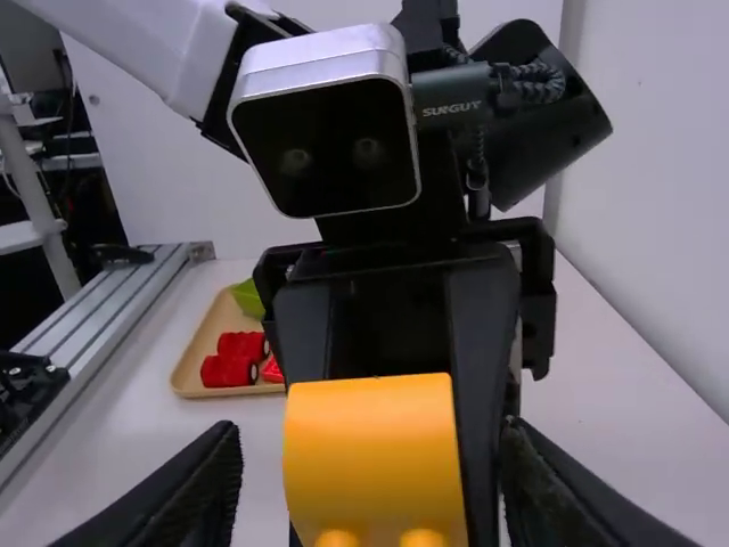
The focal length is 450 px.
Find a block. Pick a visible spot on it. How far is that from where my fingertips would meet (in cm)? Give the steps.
Where the fingertips would meet: at (369, 442), depth ≈ 9.5 cm
Block: at (373, 449), depth ≈ 8.1 cm
Forward = object depth - fingertip depth = 8.1 - 9.5 = -1.4 cm
Right of the fingertips ≈ 0.1 cm
Down from the fingertips ≈ -0.4 cm
Total distance = sqrt(forward^2 + right^2 + down^2) = sqrt((-1.4)^2 + 0.1^2 + (-0.4)^2) = 1.5 cm
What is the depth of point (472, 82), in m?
0.104
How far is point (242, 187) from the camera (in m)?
0.809
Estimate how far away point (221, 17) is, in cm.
17.6
